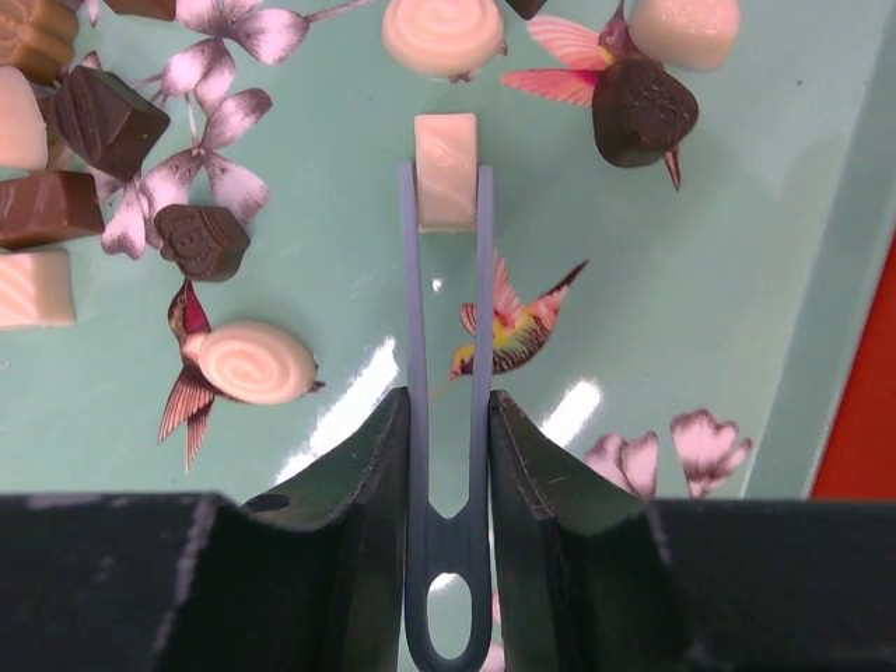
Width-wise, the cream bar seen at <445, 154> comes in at 0.7 inches.
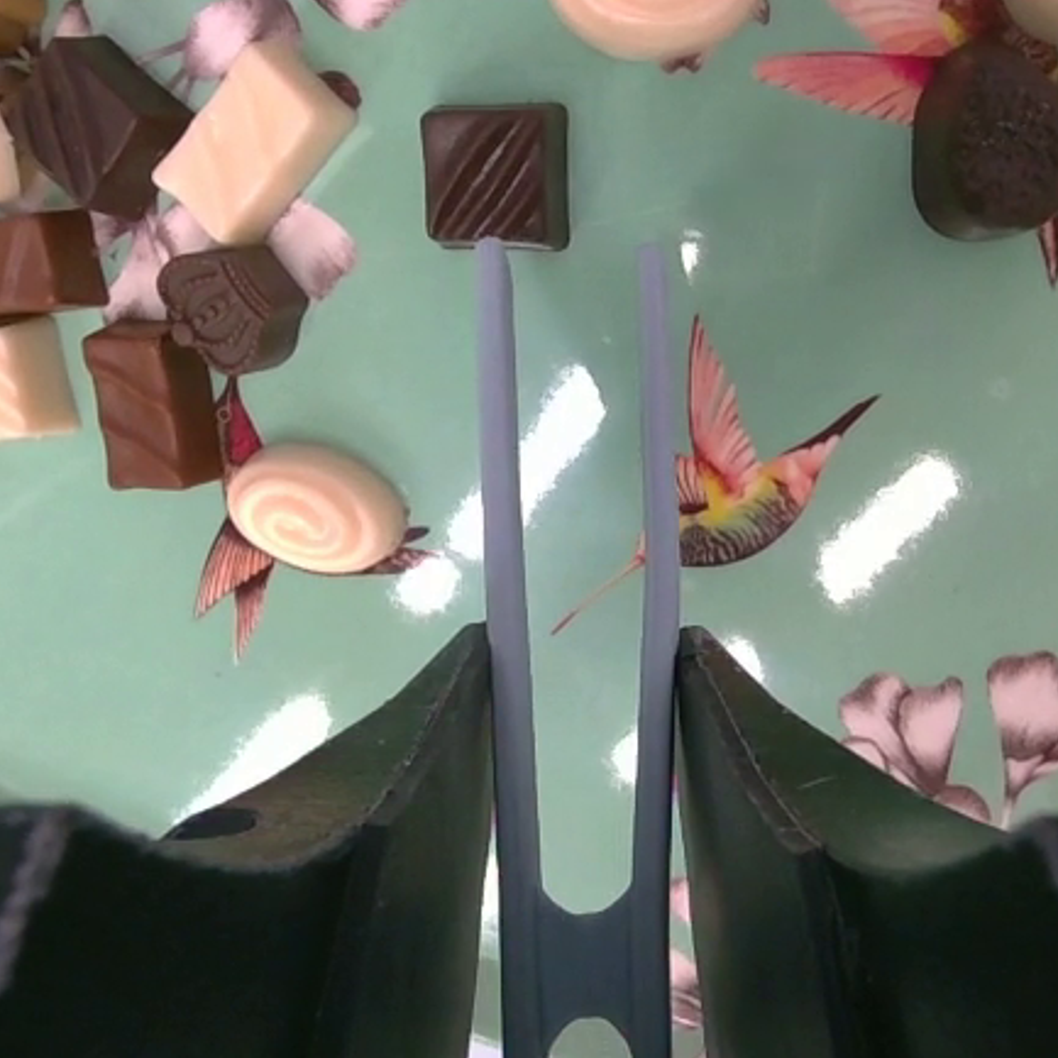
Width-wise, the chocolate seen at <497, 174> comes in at 1.0 inches.
